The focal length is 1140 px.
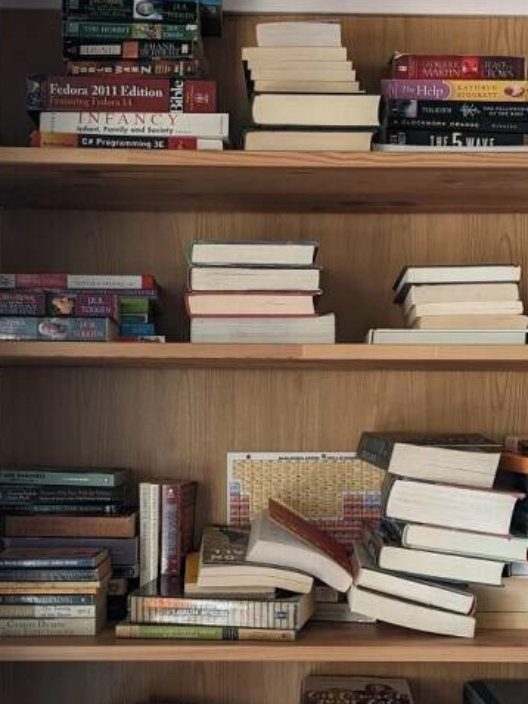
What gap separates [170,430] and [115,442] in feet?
0.28

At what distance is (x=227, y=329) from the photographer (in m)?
1.52

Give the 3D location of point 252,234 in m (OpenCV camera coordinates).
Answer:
(-0.02, -0.18, 1.75)

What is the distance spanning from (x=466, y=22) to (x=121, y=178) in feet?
1.97

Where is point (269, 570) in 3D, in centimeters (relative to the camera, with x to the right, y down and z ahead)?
(1, 29, 148)

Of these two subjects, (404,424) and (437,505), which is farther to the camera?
(404,424)

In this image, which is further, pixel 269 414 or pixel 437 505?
pixel 269 414

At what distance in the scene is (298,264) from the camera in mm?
1519

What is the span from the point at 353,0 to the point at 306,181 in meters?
0.35

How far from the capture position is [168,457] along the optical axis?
1.74m

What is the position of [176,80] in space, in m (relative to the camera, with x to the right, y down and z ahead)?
(-0.12, -0.36, 1.54)

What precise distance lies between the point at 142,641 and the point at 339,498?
411mm

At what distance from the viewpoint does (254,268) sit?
1.52m

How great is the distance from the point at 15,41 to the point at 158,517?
75 centimetres

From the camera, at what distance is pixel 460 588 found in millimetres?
1517

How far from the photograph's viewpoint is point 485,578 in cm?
147

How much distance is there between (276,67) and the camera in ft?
5.00

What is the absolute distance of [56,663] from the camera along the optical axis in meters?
1.73

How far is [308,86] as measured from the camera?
1.52 m

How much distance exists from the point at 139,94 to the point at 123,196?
0.61 feet
